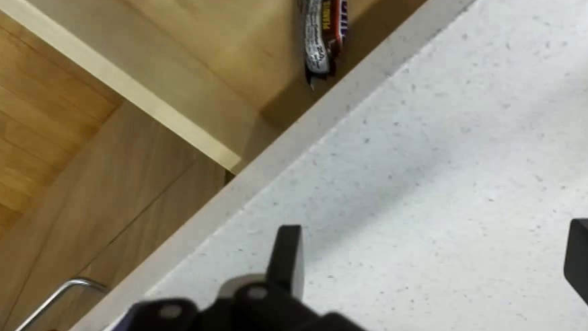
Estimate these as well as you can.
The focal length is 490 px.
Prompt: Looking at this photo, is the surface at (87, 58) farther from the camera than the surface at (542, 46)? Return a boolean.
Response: true

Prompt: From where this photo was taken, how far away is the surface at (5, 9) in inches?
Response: roughly 10.5 inches

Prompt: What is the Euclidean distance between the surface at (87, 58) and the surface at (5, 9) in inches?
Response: roughly 1.6 inches

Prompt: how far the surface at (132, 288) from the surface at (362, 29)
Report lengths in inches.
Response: roughly 9.4 inches

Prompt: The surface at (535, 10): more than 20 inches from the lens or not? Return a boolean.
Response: false

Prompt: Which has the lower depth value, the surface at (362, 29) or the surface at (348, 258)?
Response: the surface at (348, 258)

